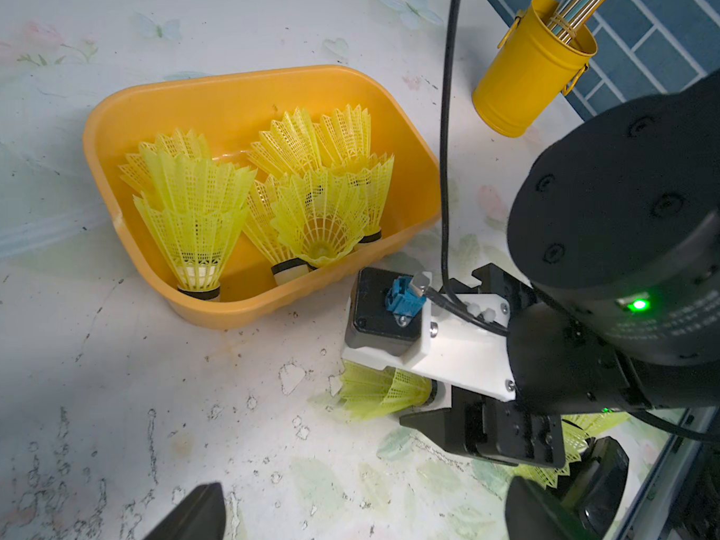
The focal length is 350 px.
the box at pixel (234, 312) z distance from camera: 20.2cm
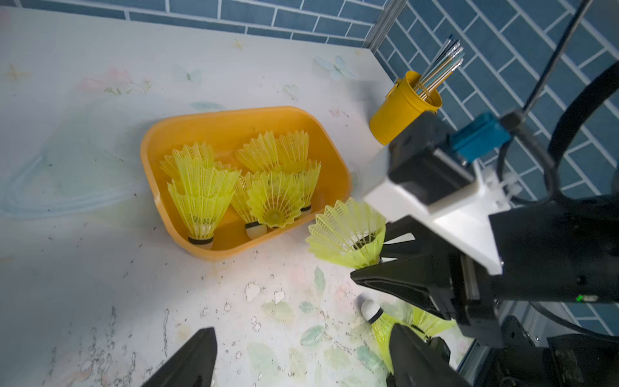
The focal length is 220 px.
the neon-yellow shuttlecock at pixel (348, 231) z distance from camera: 19.4cm
